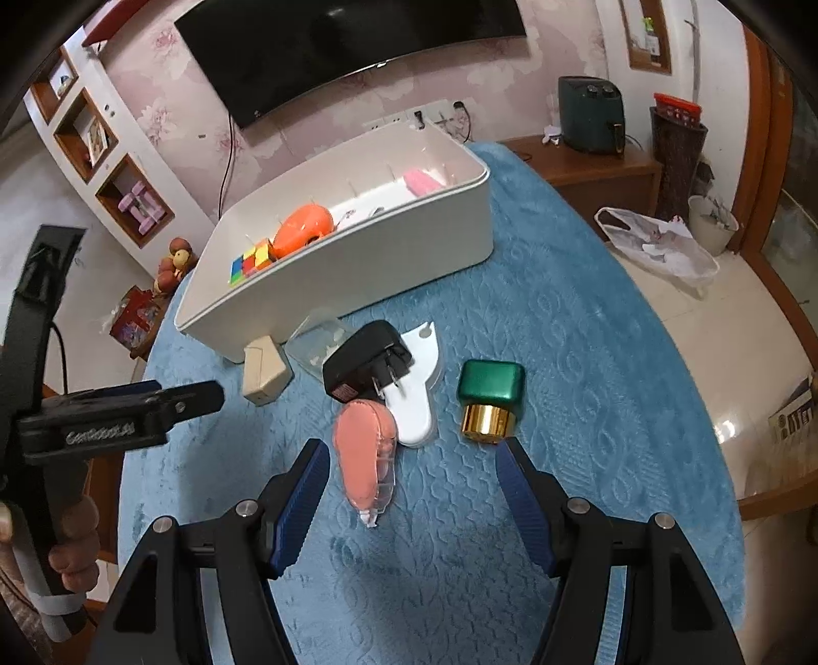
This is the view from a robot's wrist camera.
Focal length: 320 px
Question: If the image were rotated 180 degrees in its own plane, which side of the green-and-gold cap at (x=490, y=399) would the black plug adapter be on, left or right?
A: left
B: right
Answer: B

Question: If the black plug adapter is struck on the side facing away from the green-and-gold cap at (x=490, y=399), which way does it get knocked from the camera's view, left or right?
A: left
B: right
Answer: B

